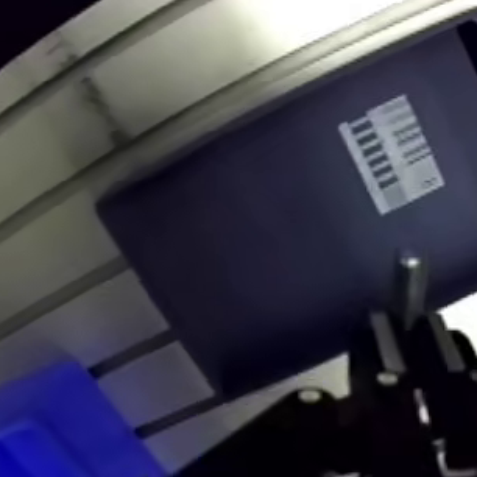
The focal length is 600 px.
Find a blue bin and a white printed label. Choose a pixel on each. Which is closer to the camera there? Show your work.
Blue bin: pixel (41, 466), depth ~ 36.6 cm
White printed label: pixel (385, 142), depth ~ 28.1 cm
Comparison: 28.1 < 36.6
Closer: white printed label
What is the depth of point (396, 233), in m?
0.301
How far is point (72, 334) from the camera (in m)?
0.329
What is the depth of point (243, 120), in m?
0.258
